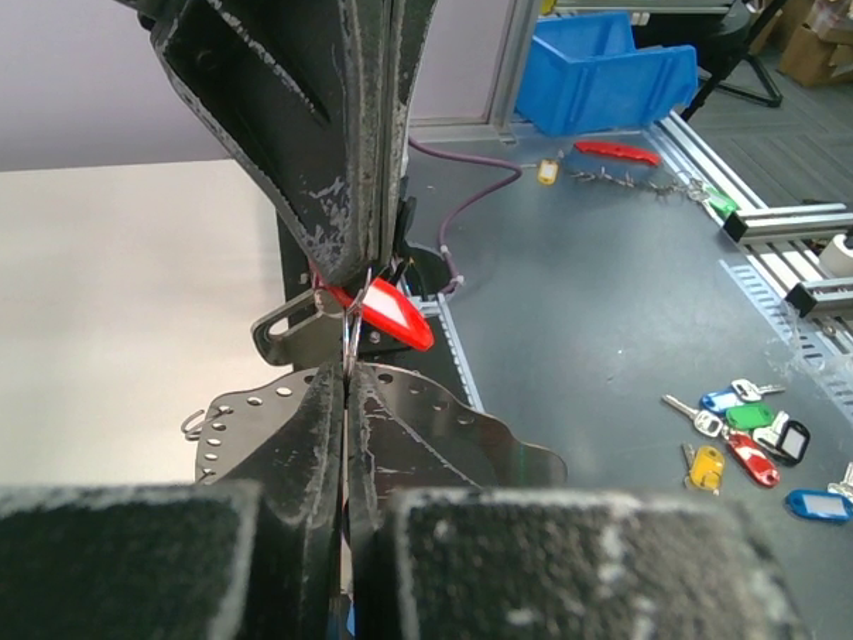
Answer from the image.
**Question:** What would you say the width of the blue bin is?
[A] 16.5 centimetres [B] 35.8 centimetres [C] 24.3 centimetres
**Answer:** [C] 24.3 centimetres

**Question:** Estimate the distance that separates the blue bin at pixel (x=602, y=85) and the red key at pixel (x=752, y=457).
[A] 51.7 centimetres [B] 84.8 centimetres
**Answer:** [A] 51.7 centimetres

